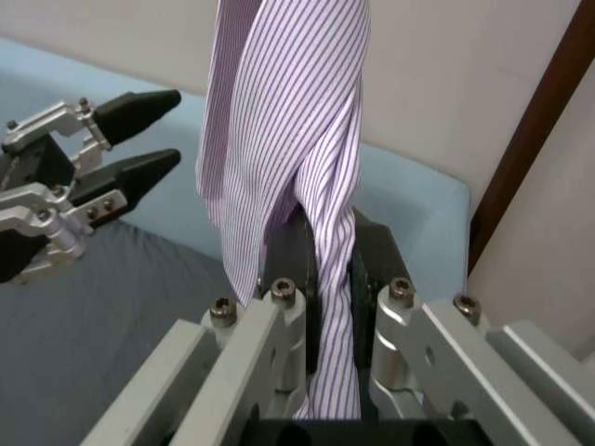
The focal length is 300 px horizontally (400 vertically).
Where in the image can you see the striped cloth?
(308,167)

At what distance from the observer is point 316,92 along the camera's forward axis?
0.386 ft

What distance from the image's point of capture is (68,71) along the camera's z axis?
2.657 feet

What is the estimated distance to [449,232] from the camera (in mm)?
675

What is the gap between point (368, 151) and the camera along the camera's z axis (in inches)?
26.68

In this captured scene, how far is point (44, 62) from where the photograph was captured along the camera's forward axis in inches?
32.39
